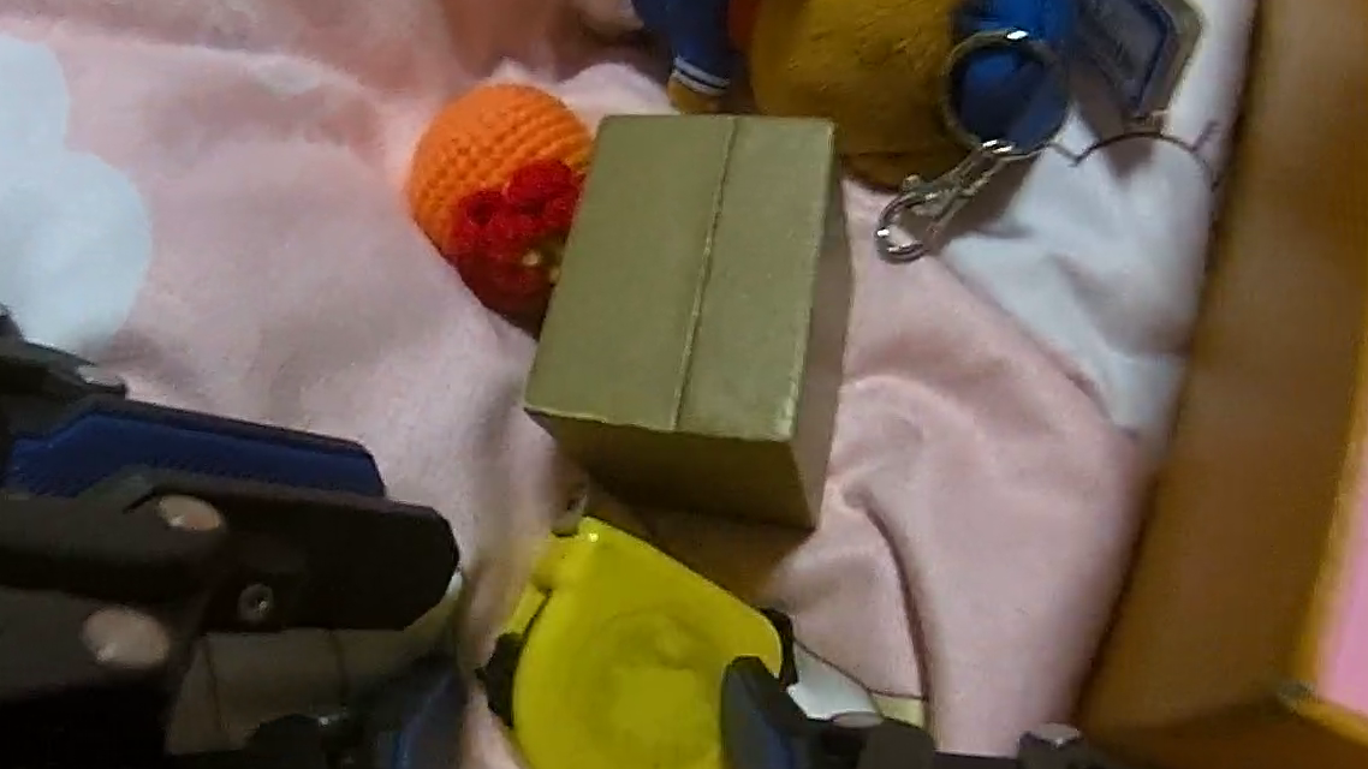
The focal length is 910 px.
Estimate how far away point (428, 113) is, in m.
0.20
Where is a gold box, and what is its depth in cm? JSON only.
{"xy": [694, 309], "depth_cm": 14.1}
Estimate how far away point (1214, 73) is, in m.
0.17
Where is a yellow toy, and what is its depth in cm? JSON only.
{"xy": [622, 691], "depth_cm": 14.2}
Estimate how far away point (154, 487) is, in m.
0.09
